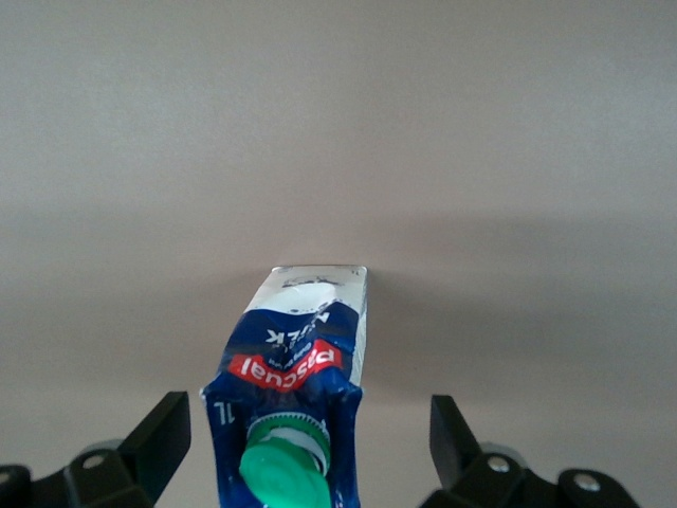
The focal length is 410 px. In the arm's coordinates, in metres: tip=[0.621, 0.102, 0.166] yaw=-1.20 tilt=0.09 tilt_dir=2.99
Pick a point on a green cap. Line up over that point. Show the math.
Green cap: at (282, 482)
Spot straight below the gripper: (314, 404)
Gap right in the image: about -0.008 m
Gap up in the image: about -0.011 m
Image right, in the arm's axes = (cos(yaw), sin(yaw)) = (cos(-1.20), sin(-1.20)) = (0.362, -0.932)
Image up, in the arm's axes = (-sin(yaw), cos(yaw)) = (0.932, 0.362)
Move = gap right * image right + gap up * image up = -0.008 * (0.362, -0.932) + (-0.011) * (0.932, 0.362) = (-0.013, 0.003) m
Goal = tip + move = (0.621, 0.102) + (-0.013, 0.003) = (0.608, 0.105) m
Length of the move = sqrt((-0.013)^2 + 0.003^2) = 0.013 m
Lined up before moving (within 0.02 m)? 0.013 < 0.02, so yes
